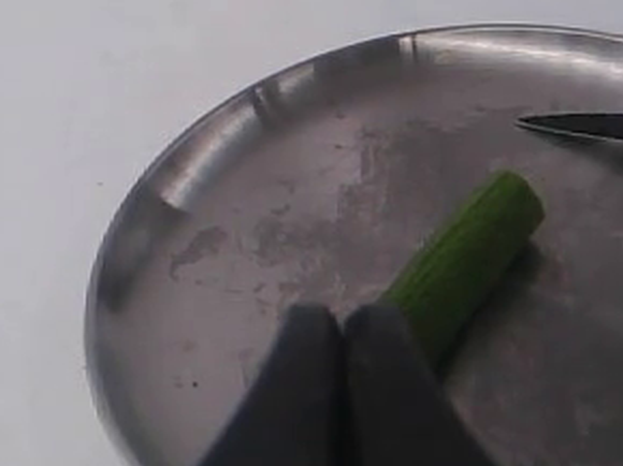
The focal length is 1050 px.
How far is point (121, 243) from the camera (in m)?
0.358
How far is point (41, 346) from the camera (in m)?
0.338
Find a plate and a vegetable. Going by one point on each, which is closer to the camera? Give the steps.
Plate: pixel (179, 170), depth ≈ 38.7 cm
Vegetable: pixel (465, 263), depth ≈ 32.1 cm
Depths: 32.1 < 38.7
Closer to the camera: vegetable
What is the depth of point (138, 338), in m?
0.331
